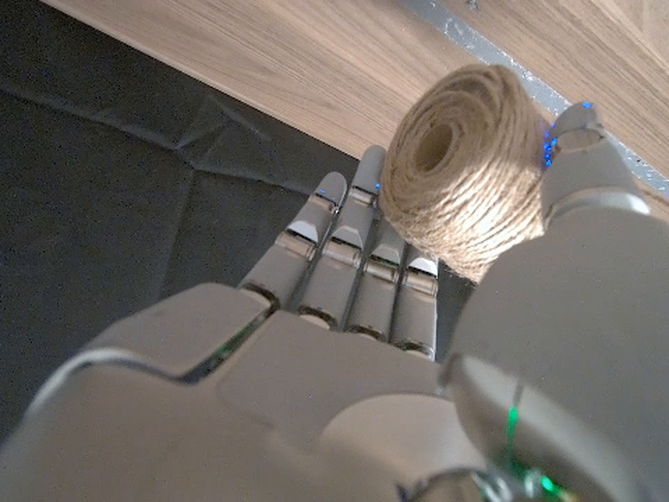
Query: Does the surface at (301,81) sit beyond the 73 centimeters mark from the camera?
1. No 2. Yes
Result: 1.
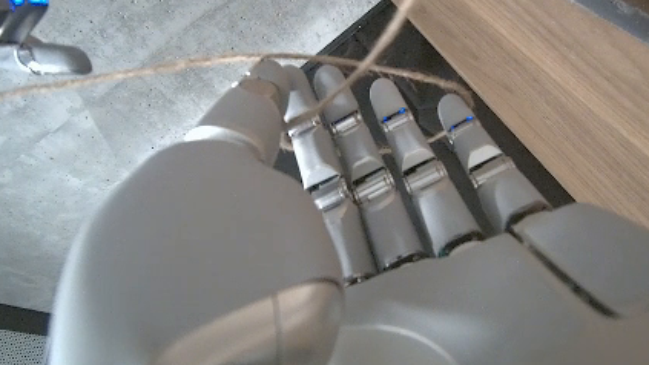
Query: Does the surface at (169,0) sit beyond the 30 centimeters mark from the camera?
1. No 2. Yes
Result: 2.
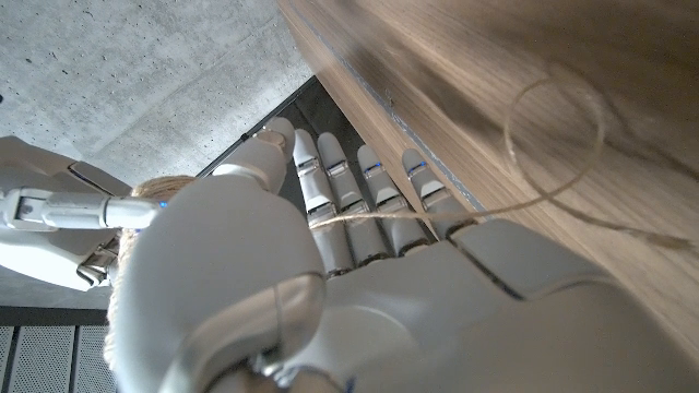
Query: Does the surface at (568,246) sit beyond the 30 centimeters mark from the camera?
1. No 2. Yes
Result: 1.
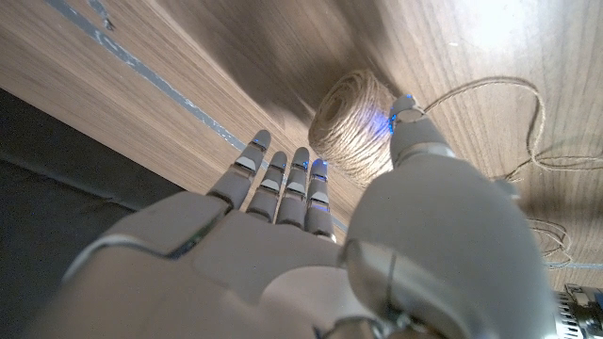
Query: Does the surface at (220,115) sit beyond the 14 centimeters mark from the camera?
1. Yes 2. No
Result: 1.
